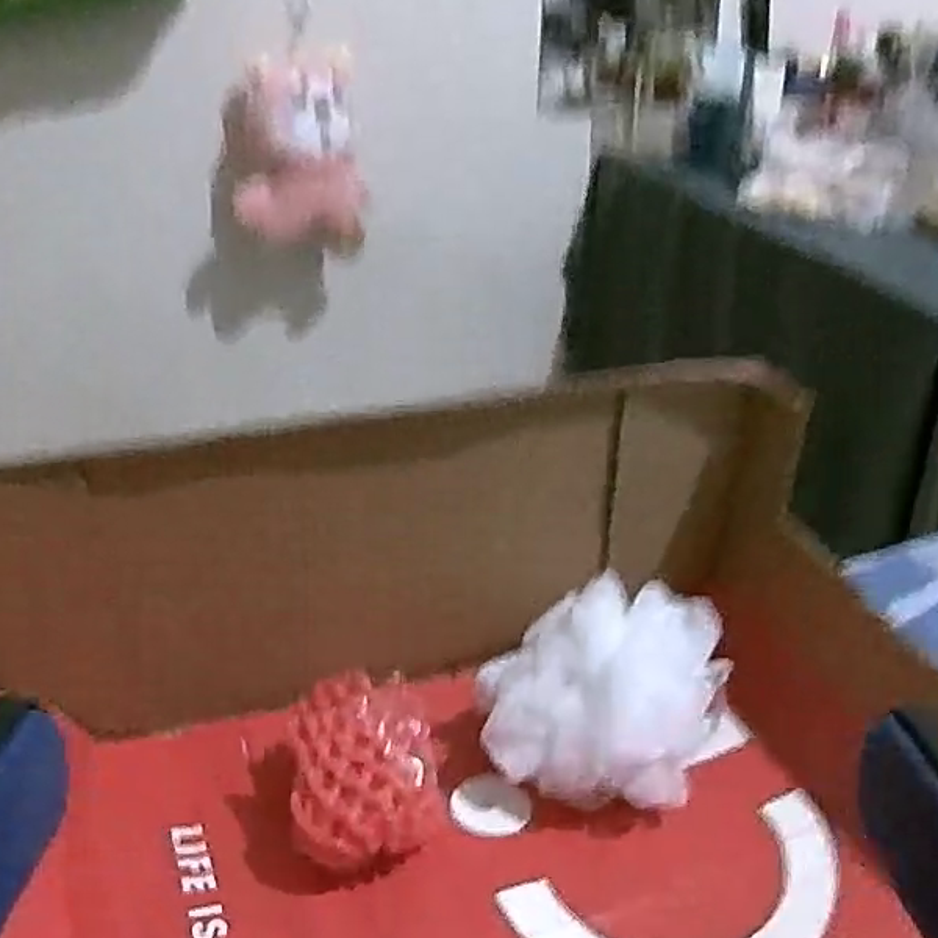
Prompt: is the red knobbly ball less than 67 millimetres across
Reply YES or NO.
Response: YES

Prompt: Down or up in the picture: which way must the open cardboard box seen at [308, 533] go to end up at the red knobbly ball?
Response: down

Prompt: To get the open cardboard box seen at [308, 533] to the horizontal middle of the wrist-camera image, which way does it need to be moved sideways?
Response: right

